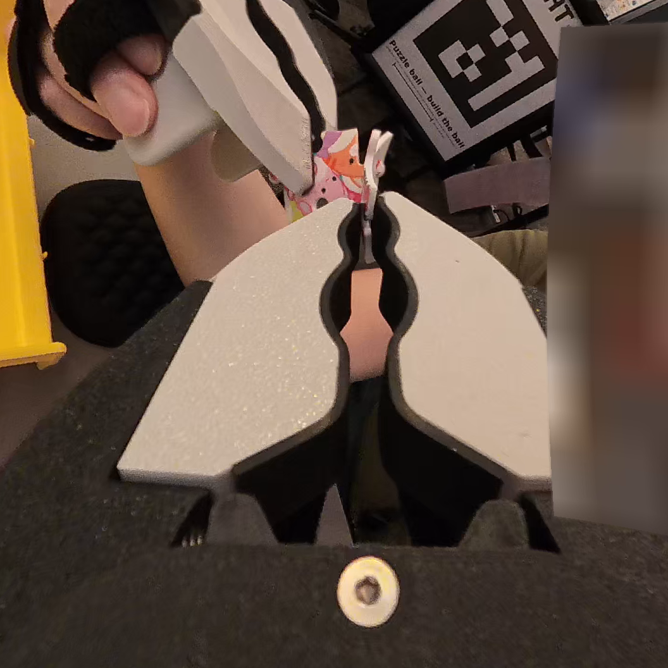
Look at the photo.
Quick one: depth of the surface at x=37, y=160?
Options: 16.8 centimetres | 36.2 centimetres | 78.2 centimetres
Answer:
36.2 centimetres
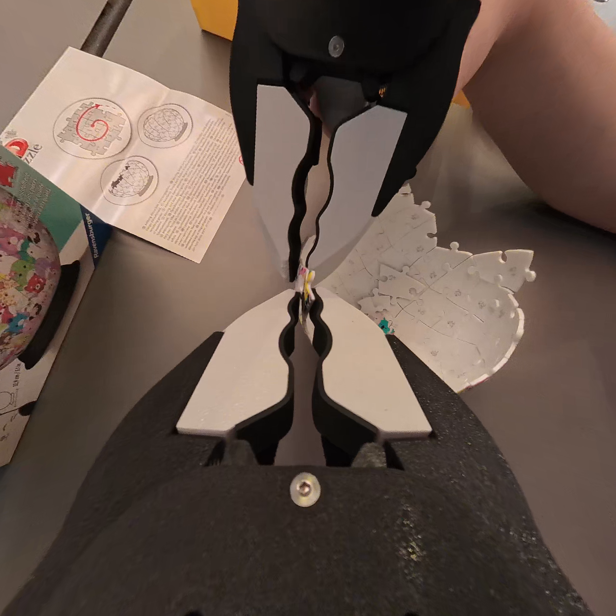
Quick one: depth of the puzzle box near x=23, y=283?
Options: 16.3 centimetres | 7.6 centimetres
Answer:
16.3 centimetres
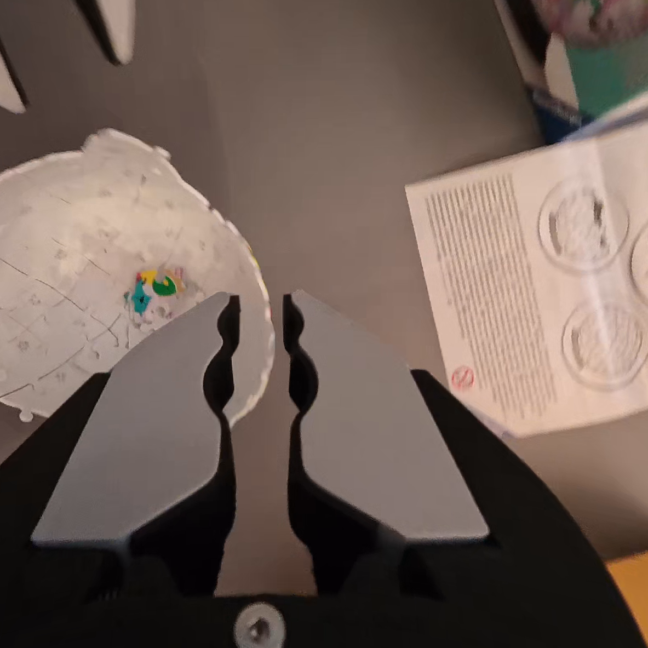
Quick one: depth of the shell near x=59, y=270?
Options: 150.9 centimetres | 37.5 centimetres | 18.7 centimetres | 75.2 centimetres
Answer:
18.7 centimetres
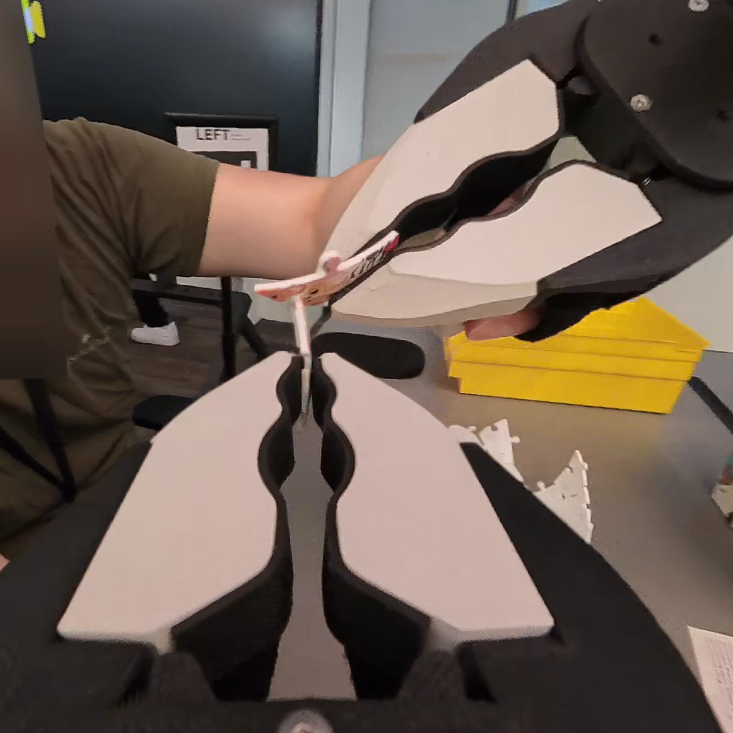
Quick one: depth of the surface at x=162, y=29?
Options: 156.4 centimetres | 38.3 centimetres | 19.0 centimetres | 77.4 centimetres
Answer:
156.4 centimetres
